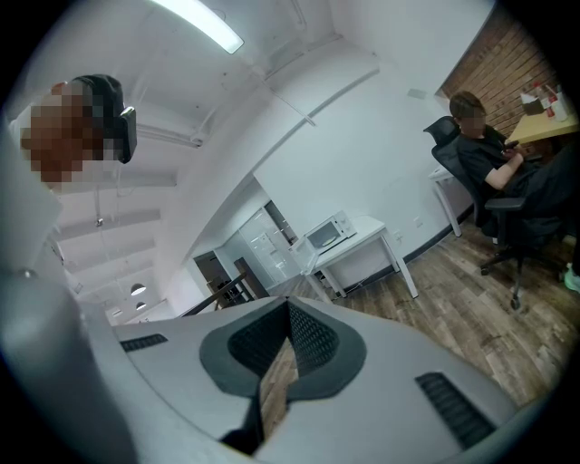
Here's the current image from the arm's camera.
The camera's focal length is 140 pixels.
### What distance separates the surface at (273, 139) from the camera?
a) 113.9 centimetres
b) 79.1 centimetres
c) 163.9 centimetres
c) 163.9 centimetres

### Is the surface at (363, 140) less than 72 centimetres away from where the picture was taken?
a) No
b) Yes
a) No

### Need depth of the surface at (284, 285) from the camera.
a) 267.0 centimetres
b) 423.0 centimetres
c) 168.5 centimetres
b) 423.0 centimetres

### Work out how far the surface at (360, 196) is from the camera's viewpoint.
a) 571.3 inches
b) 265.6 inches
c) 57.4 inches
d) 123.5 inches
c) 57.4 inches

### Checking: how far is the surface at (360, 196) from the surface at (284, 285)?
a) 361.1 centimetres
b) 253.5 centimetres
a) 361.1 centimetres

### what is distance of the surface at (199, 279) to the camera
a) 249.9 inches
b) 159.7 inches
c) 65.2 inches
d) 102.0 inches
b) 159.7 inches

